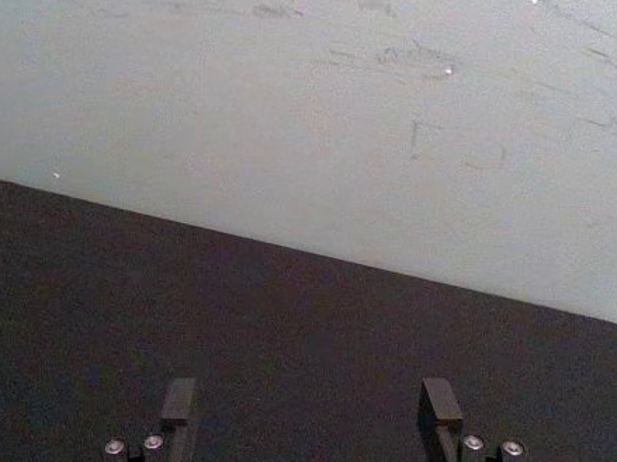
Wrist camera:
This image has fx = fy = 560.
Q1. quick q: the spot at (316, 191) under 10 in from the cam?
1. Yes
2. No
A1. 2

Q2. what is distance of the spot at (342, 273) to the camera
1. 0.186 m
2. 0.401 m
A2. 2

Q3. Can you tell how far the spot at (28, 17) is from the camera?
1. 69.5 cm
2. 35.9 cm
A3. 2

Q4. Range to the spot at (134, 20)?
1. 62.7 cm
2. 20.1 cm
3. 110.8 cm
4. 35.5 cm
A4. 4

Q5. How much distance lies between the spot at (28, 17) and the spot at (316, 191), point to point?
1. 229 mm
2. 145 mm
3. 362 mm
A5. 1

